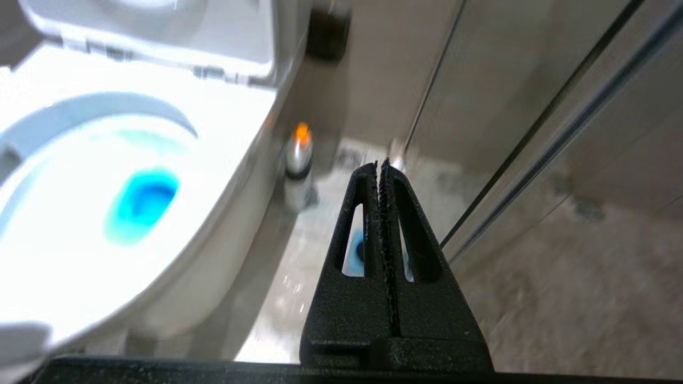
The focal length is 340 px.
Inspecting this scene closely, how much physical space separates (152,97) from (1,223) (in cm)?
27.8

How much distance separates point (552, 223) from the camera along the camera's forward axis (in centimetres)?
102.3

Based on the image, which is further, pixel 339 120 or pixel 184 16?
pixel 339 120

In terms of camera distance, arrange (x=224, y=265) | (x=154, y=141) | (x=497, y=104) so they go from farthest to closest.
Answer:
(x=497, y=104) → (x=224, y=265) → (x=154, y=141)

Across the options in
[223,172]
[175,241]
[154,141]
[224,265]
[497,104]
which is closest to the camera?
[175,241]

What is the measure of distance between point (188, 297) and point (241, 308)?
15.2 centimetres

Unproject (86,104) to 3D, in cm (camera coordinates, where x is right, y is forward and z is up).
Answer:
(-42.0, 55.6, 14.5)

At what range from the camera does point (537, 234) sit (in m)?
0.99

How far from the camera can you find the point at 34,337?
1.124 ft

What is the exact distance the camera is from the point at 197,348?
0.72 meters

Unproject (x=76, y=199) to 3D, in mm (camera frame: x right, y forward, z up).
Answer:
(-456, 582, -11)

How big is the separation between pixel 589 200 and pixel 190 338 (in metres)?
1.22

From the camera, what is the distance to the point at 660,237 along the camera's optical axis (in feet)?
3.48

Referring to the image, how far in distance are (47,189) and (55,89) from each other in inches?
6.28

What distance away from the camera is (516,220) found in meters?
1.01

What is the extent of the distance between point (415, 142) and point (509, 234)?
0.38 m

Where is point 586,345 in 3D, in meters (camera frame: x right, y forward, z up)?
(0.596, 0.827, -0.373)

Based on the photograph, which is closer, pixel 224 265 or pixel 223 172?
pixel 223 172

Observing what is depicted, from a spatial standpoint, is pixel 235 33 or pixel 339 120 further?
pixel 339 120

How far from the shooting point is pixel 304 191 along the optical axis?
2.888ft

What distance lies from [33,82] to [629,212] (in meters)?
1.55

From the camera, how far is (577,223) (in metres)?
1.04

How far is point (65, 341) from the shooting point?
1.133 ft
